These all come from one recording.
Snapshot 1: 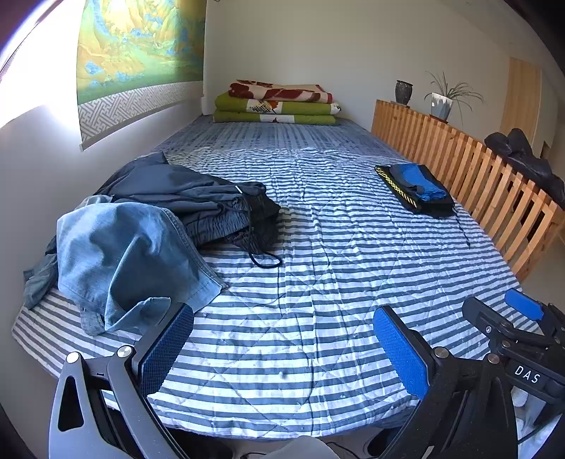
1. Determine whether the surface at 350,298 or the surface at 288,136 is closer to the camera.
The surface at 350,298
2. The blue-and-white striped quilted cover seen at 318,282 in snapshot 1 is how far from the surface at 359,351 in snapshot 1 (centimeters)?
14.5 centimetres
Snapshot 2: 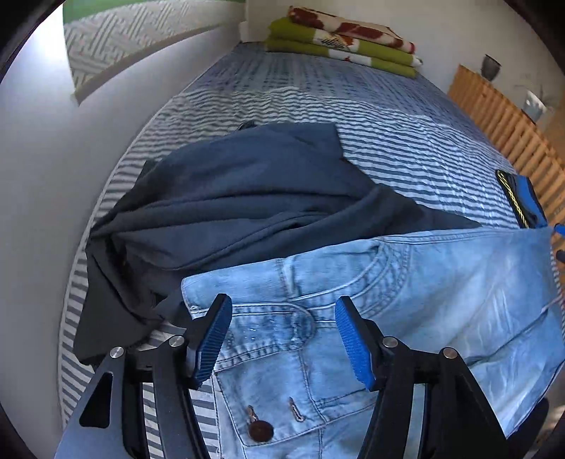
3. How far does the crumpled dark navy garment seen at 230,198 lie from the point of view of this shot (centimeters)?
18.0 centimetres
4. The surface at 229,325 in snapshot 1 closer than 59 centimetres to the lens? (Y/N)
Y
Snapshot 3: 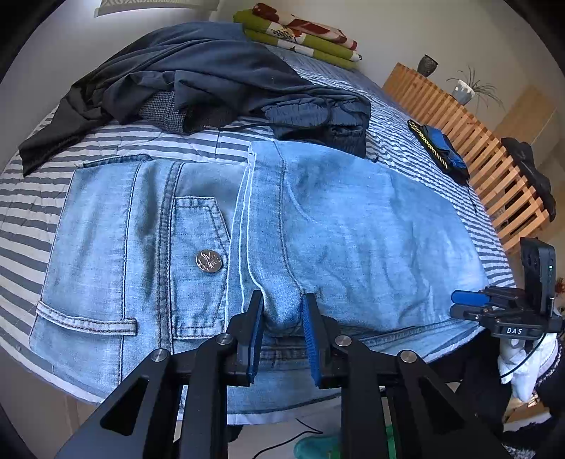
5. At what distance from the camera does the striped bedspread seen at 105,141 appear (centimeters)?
20.1 centimetres
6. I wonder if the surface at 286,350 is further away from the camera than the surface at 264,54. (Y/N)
N
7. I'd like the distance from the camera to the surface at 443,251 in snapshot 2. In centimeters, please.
18.3 centimetres
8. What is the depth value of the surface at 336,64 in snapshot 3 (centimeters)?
108.7 centimetres
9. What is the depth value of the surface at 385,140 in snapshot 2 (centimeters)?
42.8 centimetres
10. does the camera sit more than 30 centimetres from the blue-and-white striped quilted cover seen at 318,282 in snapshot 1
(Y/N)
Y
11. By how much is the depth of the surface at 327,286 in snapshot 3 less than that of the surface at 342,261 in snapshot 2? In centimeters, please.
2.9 centimetres
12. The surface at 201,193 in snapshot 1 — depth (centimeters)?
38.0 centimetres
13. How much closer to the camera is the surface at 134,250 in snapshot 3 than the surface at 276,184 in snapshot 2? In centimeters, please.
5.2 centimetres
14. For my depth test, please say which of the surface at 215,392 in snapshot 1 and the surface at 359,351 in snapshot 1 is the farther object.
The surface at 359,351 in snapshot 1
